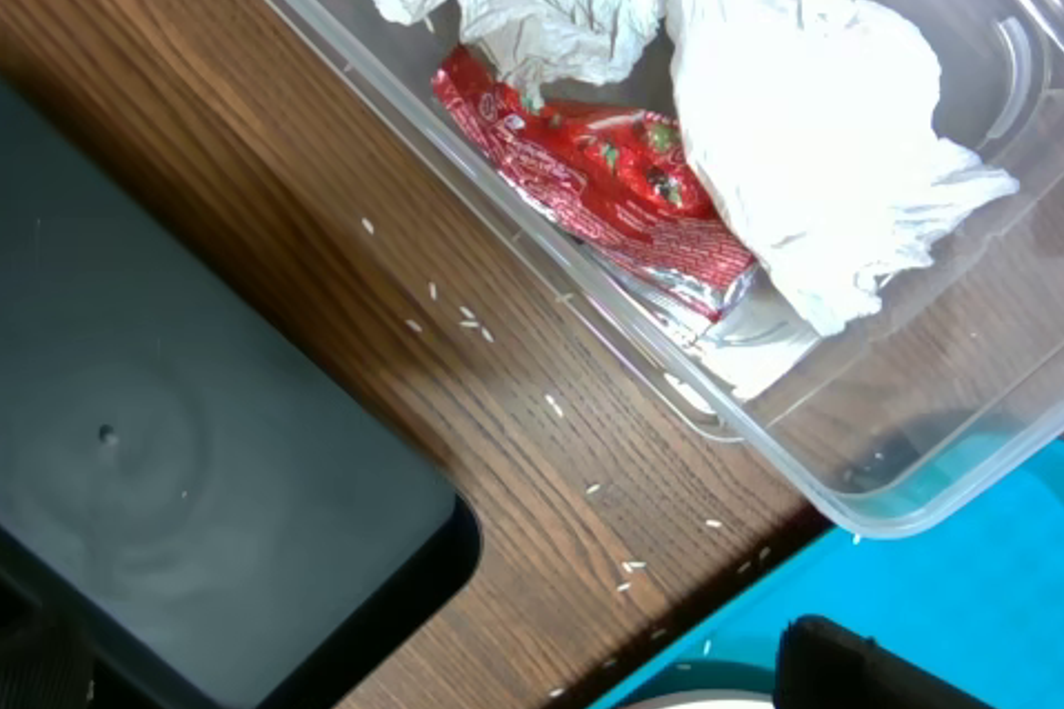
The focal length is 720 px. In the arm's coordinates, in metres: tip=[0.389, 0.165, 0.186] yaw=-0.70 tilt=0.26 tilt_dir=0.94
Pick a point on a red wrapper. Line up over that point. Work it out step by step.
Red wrapper: at (589, 156)
Spot straight below the gripper: (442, 380)
Error right in the image ~ 0.047 m
Error up in the image ~ 0.080 m
Image right, in the arm's axes = (cos(yaw), sin(yaw)) = (cos(-0.70), sin(-0.70)) = (0.765, -0.644)
Image up, in the arm's axes = (-sin(yaw), cos(yaw)) = (0.644, 0.765)
Move = error right * image right + error up * image up = 0.047 * (0.765, -0.644) + 0.080 * (0.644, 0.765) = (0.087, 0.031) m
Goal = tip + move = (0.389, 0.165) + (0.087, 0.031) = (0.476, 0.196) m
Distance to move = sqrt(0.087**2 + 0.031**2) = 0.092 m
Lined up before moving (within 0.02 m)? 0.092 >= 0.02, so no
